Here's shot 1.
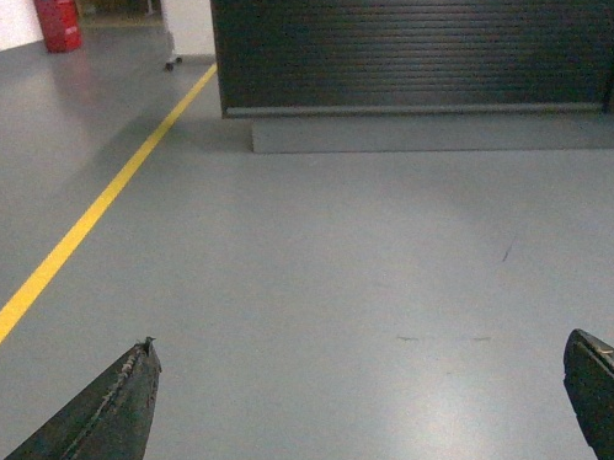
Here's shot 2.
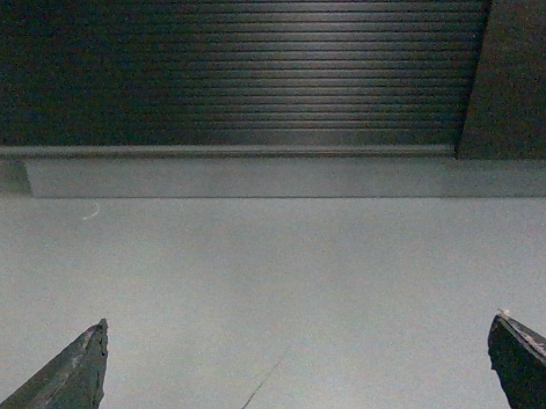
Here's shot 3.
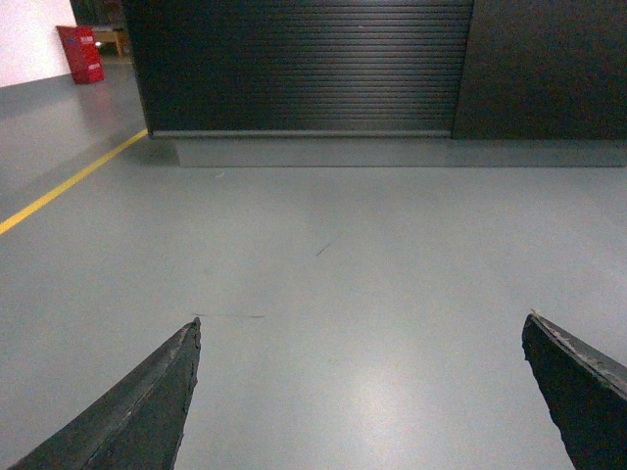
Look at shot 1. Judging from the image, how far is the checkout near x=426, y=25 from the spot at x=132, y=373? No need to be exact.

Approximately 169cm.

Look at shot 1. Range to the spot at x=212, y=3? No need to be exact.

It's 159cm away.

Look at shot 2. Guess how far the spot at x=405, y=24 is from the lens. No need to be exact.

114cm from the camera.

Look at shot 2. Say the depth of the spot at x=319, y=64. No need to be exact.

It's 117cm away.

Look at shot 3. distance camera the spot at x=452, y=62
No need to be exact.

Depth: 151cm.

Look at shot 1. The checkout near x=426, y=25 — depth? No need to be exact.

Depth: 158cm.

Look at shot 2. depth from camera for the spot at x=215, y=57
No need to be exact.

Looks like 116cm.

